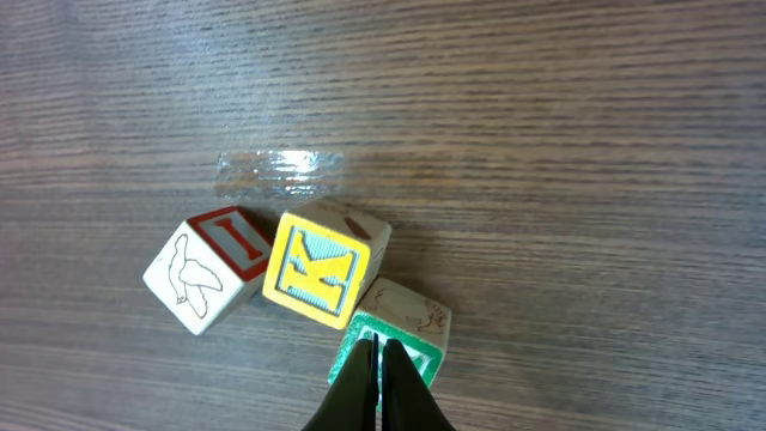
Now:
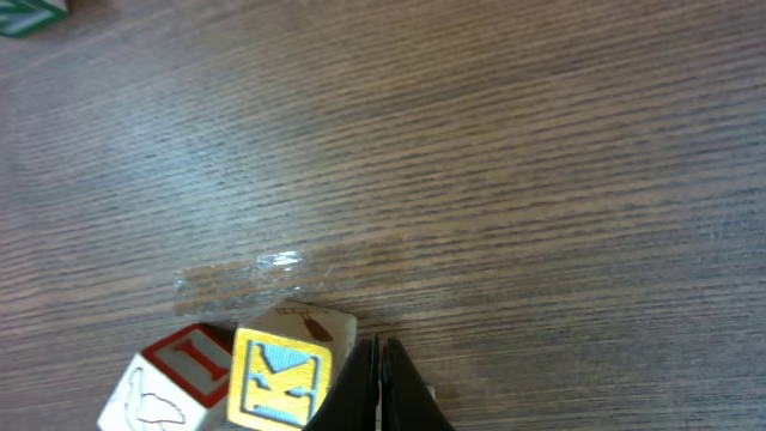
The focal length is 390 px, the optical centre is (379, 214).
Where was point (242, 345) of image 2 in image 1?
[285, 229]
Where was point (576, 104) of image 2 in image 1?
[670, 43]
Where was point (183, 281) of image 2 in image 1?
[227, 164]
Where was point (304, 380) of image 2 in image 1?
[339, 271]
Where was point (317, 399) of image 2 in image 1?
[349, 291]
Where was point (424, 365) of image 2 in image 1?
[448, 281]
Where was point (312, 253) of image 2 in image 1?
[359, 156]
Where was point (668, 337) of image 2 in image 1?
[692, 296]
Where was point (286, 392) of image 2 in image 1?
[321, 279]
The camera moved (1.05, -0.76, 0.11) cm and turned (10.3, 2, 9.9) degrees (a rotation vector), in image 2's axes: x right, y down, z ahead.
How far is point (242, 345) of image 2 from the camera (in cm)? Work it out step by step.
In image 1: (285, 229)
Lens distortion: small
Corrected for the turn = (285, 229) rotated by (-10.3, -2, -9.9) degrees = (278, 319)
Disparity in x = 278 - 242 = 36 px
Pixels from centre = 278 - 379 = -101 px
Depth = (focal length × move right - pixels from centre × move ahead) / disparity = (390 × 1.05 - (-101) × 0.11) / 36 = (409.5 - (-11.11)) / 36 = 420.61 / 36 = 11.7 cm
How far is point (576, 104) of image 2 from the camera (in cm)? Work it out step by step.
In image 1: (670, 43)
Lens distortion: small
Corrected for the turn = (670, 43) rotated by (-10.3, -2, -9.9) degrees = (606, 83)
Disparity in x = 606 - 576 = 30 px
Pixels from centre = 606 - 379 = 227 px
Depth = (focal length × move right - pixels from centre × move ahead) / disparity = (390 × 1.05 - 227 × 0.11) / 30 = (409.5 - 24.97) / 30 = 384.53 / 30 = 12.8 cm
